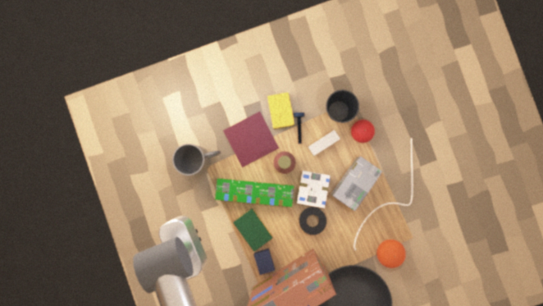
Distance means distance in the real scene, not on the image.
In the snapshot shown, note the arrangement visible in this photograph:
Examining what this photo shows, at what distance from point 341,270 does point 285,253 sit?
5.85 inches

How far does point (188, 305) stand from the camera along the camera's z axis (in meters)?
0.830

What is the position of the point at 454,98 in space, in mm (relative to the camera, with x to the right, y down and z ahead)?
(476, -141, 1302)

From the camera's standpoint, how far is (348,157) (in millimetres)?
1302

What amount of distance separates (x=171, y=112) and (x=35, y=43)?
44.48 inches

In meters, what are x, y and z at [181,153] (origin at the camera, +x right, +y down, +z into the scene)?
(-0.230, 0.002, 1.286)

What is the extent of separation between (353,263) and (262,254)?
0.788ft

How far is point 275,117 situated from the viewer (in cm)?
128.4

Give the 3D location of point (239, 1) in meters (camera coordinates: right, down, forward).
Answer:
(-0.131, -0.632, 2.095)

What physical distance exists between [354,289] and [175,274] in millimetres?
600

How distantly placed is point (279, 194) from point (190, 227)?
30.3cm

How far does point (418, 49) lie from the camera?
1.311 meters

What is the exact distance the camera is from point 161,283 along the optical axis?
838mm

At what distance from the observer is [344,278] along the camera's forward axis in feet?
4.218

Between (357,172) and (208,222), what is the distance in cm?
40.7

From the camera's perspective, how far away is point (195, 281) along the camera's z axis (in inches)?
51.37

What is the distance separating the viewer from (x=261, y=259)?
126.7 centimetres

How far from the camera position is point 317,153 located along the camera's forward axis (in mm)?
1281
